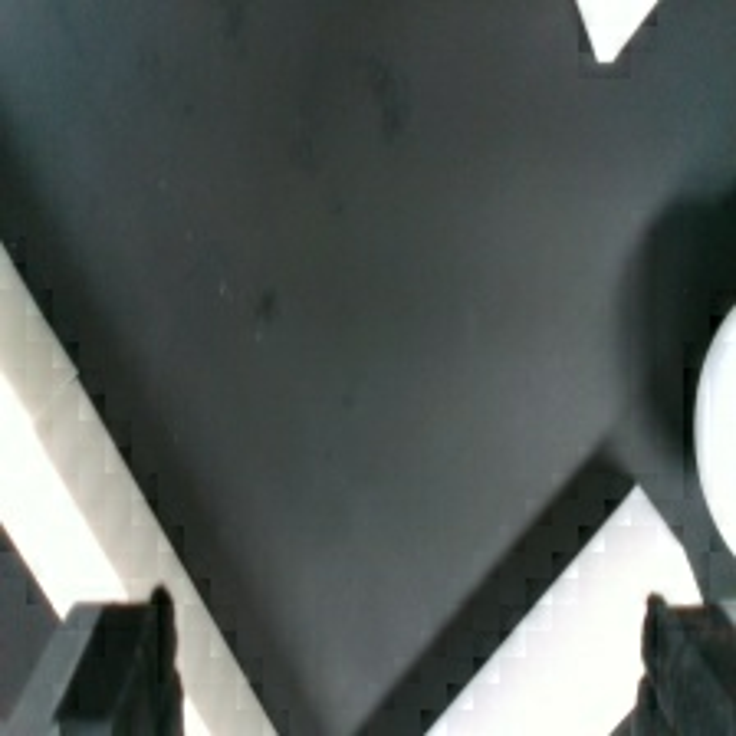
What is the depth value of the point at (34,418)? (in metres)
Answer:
0.162 metres
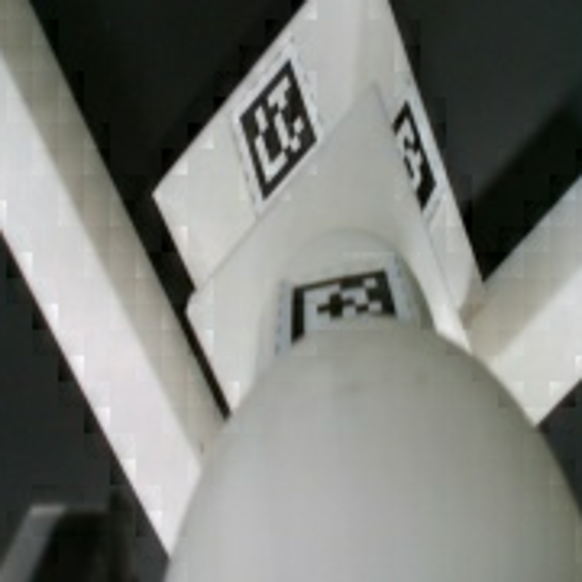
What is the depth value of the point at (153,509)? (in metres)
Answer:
0.170 metres
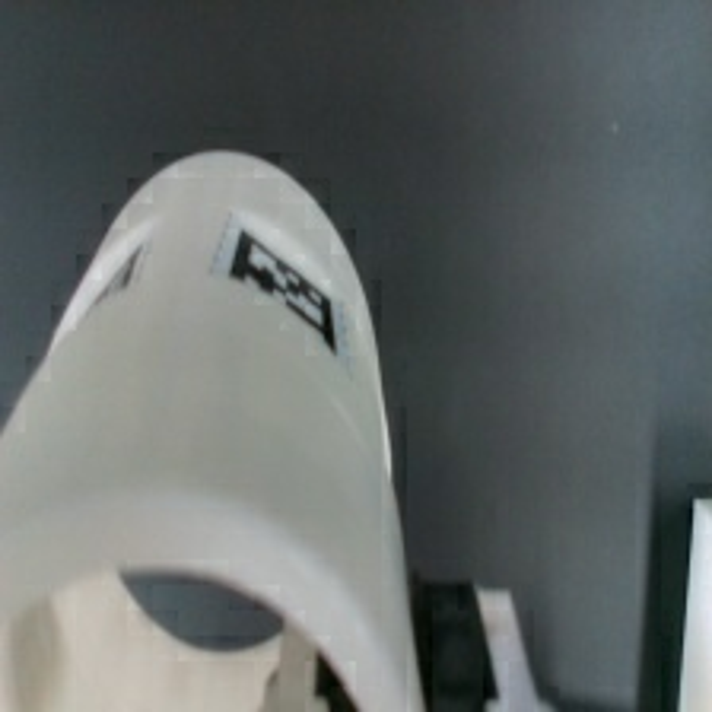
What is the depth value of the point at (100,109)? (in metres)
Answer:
0.197 metres
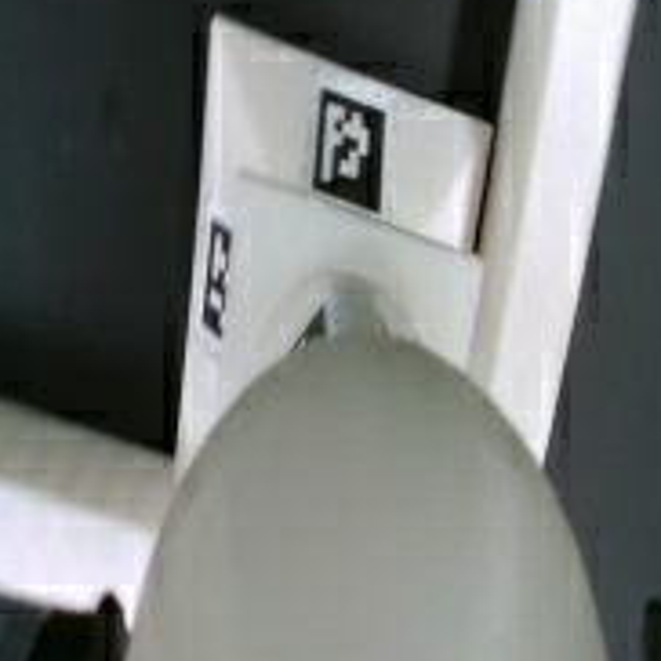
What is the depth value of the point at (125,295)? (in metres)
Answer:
0.186 metres
